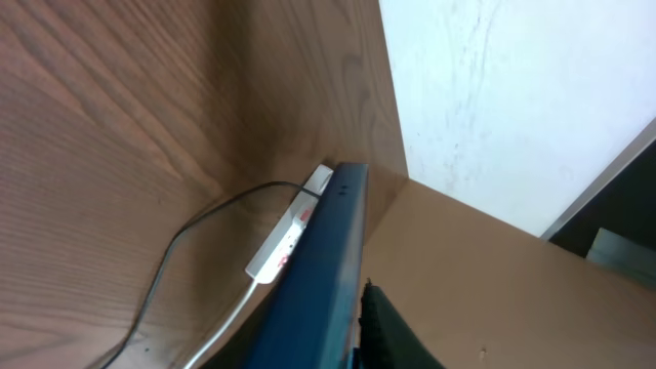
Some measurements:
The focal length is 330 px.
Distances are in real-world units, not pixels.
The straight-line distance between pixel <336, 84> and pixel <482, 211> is fifty-seven centimetres.
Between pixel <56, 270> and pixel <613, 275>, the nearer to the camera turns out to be pixel <56, 270>.
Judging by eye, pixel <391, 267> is eighty-six centimetres from the camera.
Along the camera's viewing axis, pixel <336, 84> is forty-eight centimetres out.
